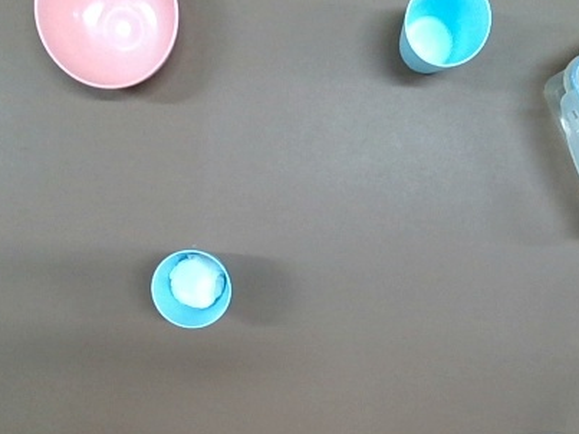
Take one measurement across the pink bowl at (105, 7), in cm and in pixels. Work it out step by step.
Real size ≈ 13.1 cm
Edges: (36, 21), (177, 21)
Apparent size = 177 − 36 = 141 px
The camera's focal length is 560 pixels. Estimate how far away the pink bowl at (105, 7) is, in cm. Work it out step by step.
Depth = focal length × real size ÷ apparent size = 560 × 13.1 ÷ 141 = 52.0 cm
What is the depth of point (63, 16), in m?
0.536
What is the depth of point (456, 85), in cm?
57.4
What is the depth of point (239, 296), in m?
0.619
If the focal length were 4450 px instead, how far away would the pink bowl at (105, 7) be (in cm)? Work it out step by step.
Depth = focal length × real size ÷ apparent size = 4450 × 13.1 ÷ 141 = 413.4 cm
